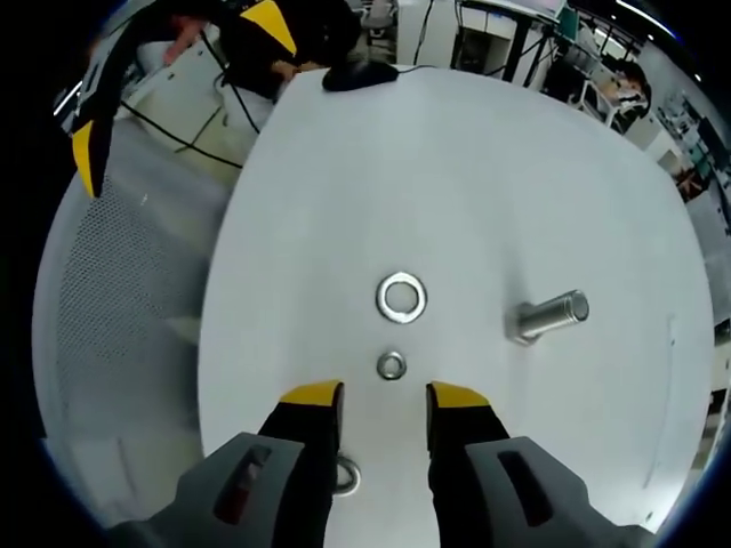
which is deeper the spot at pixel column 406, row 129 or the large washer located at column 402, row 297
The farther one is the spot at pixel column 406, row 129.

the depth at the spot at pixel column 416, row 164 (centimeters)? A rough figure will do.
Its depth is about 20 centimeters.

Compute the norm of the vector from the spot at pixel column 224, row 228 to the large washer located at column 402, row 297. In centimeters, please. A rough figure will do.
They're about 17 centimeters apart.

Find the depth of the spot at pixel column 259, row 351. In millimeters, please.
That's 154 millimeters.

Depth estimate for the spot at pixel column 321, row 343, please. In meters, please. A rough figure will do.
I'd estimate 0.15 meters.

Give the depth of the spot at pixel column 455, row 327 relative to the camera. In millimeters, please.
156 millimeters, roughly.

